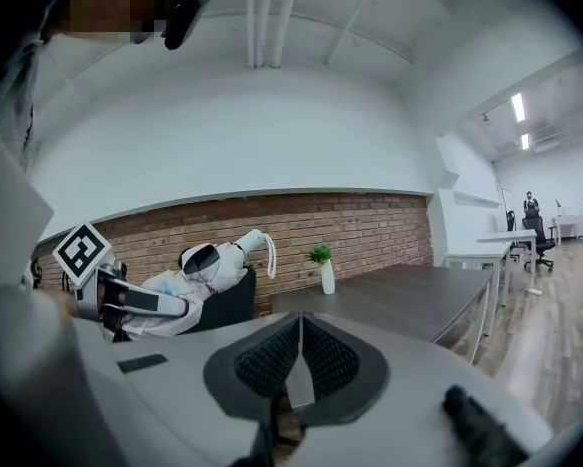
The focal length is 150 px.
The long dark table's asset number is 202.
Operator: Quick one: depth of the potted plant at <323, 266>? Report lengths in centimetres. Leave out the unit.
Robot: 85.3
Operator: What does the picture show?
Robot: A wide-angle view from a gripper over a pale table, with a dark table, a brick and white wall, and office furniture in the background.
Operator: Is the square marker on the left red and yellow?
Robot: No, it's black and white.
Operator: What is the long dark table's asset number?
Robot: 202
Operator: What's the camera's distance to the point at <193, 273>? Report lengths in centimetres. Leave out the unit.
Robot: 21.2
Operator: Is the brick wall at <378, 223> less than 300 cm away from where the picture was taken?
Robot: Yes
Operator: Distance, the potted plant at <323, 266> to the brick wall at <378, 223>? Report lengths in centimetres. Leave out the unit.
Robot: 75.3
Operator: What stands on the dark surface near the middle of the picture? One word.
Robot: Plant
